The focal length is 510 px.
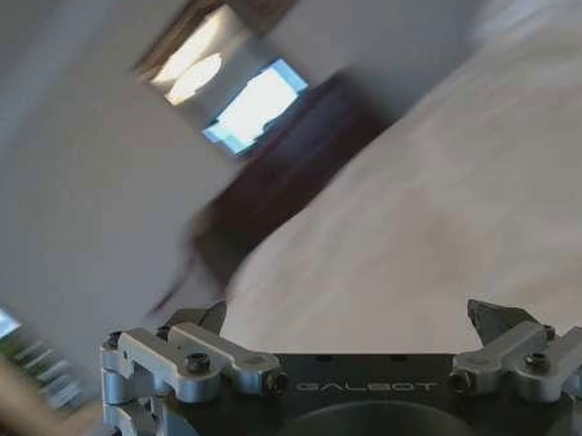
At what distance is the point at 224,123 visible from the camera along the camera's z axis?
3.54 metres

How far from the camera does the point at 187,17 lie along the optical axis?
10.989 feet

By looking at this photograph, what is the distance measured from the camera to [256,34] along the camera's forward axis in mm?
3336

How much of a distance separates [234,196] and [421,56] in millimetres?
1514

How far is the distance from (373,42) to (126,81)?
1714 mm

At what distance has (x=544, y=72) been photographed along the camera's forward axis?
632mm

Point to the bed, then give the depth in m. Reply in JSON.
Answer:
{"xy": [538, 190], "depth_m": 0.448}

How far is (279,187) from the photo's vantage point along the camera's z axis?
314.0 centimetres

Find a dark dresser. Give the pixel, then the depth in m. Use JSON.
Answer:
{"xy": [285, 183], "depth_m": 3.127}

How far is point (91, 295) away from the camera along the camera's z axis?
4089mm

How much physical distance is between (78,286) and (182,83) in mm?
1804

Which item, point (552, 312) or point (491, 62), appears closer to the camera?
point (552, 312)

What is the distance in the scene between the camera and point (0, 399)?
4.62 m

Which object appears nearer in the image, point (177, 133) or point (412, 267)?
point (412, 267)

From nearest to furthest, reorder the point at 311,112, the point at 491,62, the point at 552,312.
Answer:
the point at 552,312 < the point at 491,62 < the point at 311,112

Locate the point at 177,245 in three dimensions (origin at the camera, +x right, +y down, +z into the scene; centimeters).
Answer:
(-83.2, 20.3, 383.9)

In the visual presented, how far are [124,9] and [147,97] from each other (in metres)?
0.60

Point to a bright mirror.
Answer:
(255, 101)

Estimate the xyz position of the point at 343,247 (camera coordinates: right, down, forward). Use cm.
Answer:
(8.5, 4.6, 81.5)

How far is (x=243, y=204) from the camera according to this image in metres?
3.21
